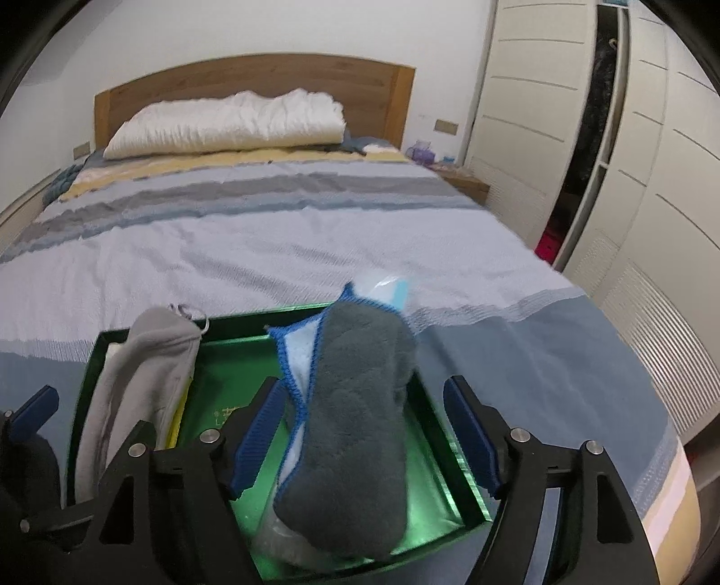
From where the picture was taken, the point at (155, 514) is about 1.7in away.
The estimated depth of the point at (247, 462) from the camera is 2.7in.
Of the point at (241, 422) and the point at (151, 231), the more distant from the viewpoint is the point at (151, 231).
